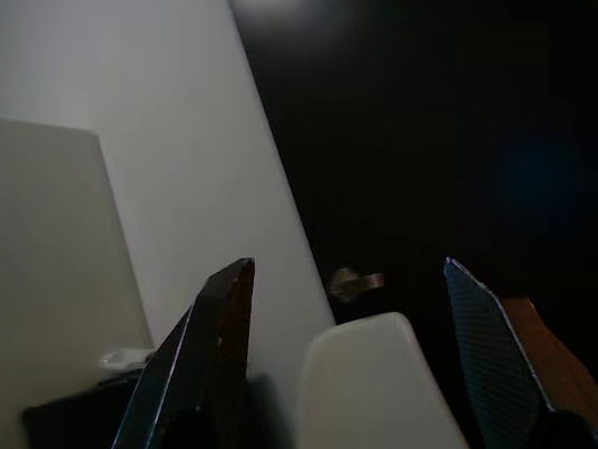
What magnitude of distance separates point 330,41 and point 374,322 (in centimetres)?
56.7

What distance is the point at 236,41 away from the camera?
1.069 metres

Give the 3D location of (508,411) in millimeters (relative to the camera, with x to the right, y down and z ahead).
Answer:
(35, 31, 75)

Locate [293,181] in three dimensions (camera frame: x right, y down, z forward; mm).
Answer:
(-12, -94, 971)

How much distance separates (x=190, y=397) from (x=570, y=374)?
5.9 cm

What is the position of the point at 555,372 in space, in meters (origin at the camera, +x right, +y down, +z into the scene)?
(0.040, 0.023, 0.069)

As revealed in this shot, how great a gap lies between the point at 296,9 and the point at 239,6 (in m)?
0.167

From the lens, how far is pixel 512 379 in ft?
0.244

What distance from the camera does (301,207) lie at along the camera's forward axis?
96.7 cm

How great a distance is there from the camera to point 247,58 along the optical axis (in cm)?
102.3

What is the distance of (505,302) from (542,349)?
0.011 meters

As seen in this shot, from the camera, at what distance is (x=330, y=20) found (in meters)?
0.902

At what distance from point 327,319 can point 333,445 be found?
241mm

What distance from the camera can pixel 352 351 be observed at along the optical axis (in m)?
0.886

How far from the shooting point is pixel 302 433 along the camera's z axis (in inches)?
38.52

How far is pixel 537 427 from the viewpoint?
0.068 meters

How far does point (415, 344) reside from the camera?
0.807m

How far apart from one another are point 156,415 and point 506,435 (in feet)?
0.186
